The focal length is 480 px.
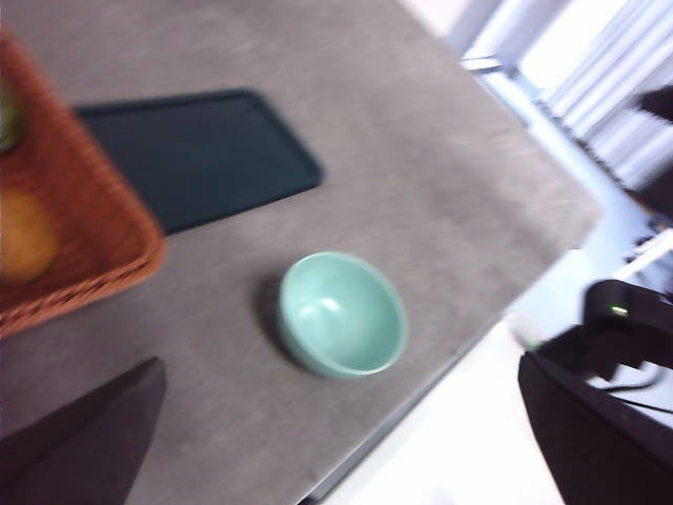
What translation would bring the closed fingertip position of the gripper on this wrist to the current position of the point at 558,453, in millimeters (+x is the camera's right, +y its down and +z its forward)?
(45, 14, -20)

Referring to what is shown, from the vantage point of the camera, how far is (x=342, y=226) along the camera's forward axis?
558 mm

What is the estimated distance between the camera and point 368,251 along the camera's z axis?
0.555 meters

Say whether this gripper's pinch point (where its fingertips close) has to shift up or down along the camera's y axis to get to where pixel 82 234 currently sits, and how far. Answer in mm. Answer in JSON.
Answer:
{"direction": "up", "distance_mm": 45}

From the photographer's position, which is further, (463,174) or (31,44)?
(463,174)

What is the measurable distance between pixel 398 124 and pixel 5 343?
587 mm

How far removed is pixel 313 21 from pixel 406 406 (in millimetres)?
650

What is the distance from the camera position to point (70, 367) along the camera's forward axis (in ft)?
1.114

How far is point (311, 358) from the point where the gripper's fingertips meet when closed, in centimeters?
28.0

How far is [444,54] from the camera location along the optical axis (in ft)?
3.275

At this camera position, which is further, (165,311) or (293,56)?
(293,56)

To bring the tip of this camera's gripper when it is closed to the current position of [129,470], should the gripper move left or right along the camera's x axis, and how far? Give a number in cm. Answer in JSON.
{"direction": "left", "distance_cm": 4.8}

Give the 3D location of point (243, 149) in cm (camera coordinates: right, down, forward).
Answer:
(-11.5, -11.7, 54.5)

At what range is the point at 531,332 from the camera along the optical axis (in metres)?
0.614

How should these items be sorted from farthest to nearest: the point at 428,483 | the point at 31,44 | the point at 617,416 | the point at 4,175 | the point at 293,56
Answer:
the point at 293,56, the point at 31,44, the point at 428,483, the point at 4,175, the point at 617,416

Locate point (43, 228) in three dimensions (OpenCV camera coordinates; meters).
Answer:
(-0.211, -0.017, 0.337)

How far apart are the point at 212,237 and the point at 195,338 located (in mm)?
108

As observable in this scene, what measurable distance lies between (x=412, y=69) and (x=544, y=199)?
334mm

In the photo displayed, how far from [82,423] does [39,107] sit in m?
0.384

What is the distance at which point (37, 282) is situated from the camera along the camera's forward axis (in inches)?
13.89

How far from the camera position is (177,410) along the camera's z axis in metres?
0.357

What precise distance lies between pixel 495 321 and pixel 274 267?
0.963 feet

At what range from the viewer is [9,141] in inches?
14.69

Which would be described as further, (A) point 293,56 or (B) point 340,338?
(A) point 293,56

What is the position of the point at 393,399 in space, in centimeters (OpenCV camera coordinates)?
(4.7, 14.1, 45.8)

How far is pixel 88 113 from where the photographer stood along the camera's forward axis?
469mm

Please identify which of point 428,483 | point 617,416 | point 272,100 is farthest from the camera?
point 272,100
